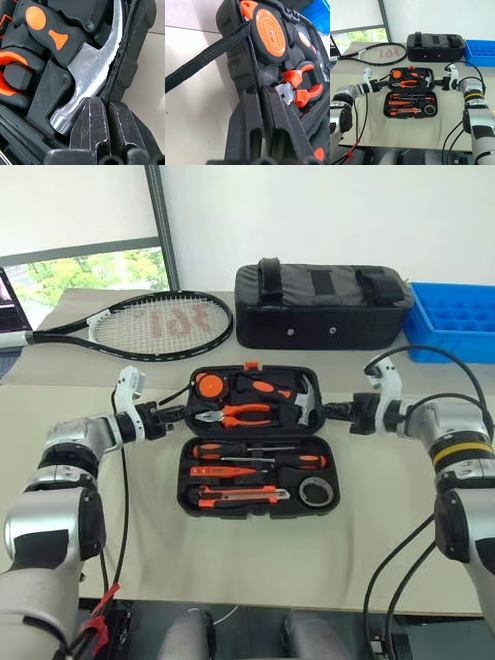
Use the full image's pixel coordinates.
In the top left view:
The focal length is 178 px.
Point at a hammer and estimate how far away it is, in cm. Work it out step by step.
Position in the image: (85, 78)
Edge pixels: (53, 126), (122, 18)
Apparent size = √((122 - 53)² + (126 - 18)²) = 128 px
Actual size ≈ 8.3 cm
Distance = focal length · actual size / apparent size = 178 · 8.3 / 128 = 11.5 cm
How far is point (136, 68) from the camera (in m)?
0.11
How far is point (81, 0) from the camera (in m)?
0.13
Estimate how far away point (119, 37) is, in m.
0.10
